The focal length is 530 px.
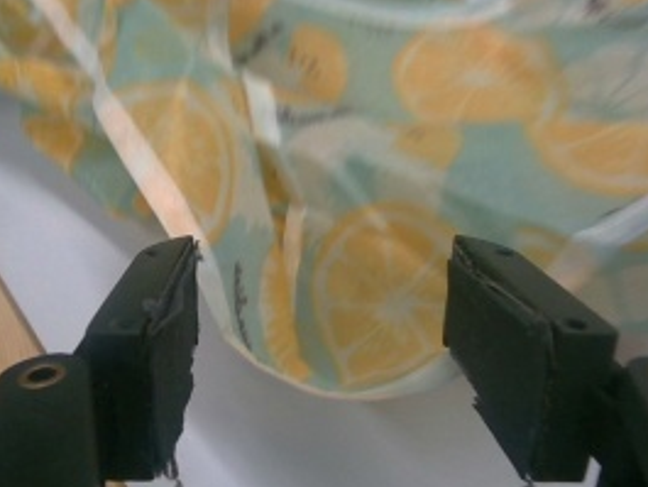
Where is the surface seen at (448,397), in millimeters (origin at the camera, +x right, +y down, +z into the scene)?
(36, 45, 158)

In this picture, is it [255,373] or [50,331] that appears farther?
[50,331]

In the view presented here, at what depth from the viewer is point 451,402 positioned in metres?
0.157

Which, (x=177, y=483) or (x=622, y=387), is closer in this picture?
(x=622, y=387)

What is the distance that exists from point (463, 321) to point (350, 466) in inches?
2.96

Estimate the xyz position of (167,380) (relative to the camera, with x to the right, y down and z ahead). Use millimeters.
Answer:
(-22, 19, 73)

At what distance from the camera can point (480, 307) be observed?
0.285 feet

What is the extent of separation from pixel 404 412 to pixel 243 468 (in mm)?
49

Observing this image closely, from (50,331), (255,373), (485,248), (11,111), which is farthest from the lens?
(11,111)

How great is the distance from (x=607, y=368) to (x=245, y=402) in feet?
0.376

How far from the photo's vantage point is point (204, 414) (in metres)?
0.162

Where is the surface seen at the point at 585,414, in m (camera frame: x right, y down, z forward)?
(0.034, 0.022, 0.071)

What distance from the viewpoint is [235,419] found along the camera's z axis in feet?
0.523

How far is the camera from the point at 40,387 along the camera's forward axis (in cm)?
6.1

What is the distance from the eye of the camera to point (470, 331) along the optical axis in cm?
9.0

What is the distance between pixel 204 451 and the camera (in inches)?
6.09

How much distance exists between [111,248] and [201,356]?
0.238 ft

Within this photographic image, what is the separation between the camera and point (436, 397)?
0.520 feet

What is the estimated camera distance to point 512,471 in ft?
0.476

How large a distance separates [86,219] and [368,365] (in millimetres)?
151

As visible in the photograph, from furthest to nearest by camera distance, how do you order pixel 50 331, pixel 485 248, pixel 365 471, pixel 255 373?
pixel 50 331 → pixel 255 373 → pixel 365 471 → pixel 485 248

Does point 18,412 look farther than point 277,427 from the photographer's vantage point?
No

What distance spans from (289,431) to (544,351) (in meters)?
0.102
